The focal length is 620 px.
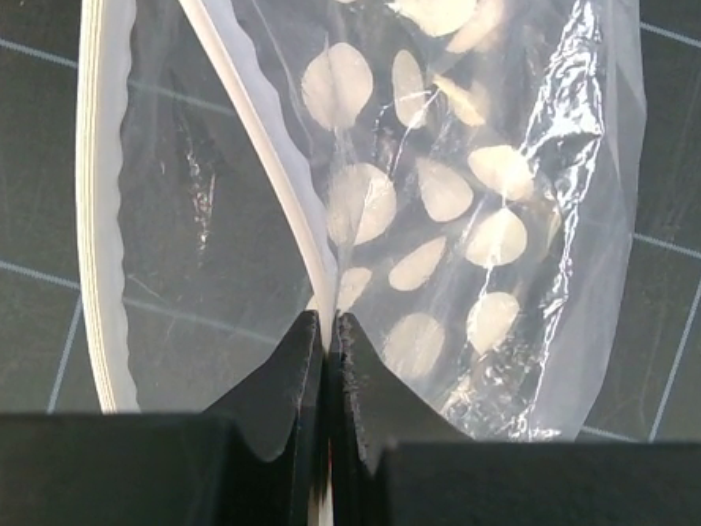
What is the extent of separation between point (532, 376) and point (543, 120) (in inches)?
5.45

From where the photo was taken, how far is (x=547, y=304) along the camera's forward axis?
0.34 metres

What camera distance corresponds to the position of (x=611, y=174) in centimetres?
33.4

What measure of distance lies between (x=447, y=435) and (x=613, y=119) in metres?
0.30

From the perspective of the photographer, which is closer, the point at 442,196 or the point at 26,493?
the point at 26,493

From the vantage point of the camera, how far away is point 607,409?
34.3 cm

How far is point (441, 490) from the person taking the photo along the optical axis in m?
0.03

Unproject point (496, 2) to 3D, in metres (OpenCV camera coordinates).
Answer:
(0.076, -0.135, 0.318)

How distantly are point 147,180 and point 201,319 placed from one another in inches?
3.00

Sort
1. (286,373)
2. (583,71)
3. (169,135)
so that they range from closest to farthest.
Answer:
(286,373) < (169,135) < (583,71)

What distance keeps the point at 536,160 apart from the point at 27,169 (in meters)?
0.26

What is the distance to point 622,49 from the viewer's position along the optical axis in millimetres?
330

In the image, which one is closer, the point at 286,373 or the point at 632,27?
the point at 286,373

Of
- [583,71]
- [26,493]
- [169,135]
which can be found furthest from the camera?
[583,71]

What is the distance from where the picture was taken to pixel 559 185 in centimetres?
33.2

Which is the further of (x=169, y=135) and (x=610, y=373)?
(x=610, y=373)

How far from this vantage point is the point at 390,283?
32.0 centimetres

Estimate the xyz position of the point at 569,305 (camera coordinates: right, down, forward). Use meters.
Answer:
(0.120, 0.023, 0.342)

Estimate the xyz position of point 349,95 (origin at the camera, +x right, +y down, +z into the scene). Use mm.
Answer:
(-1, -86, 315)

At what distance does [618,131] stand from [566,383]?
0.14 metres

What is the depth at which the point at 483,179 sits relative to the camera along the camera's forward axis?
32.6cm

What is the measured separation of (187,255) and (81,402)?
0.09m

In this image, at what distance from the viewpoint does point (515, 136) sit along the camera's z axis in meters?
0.33
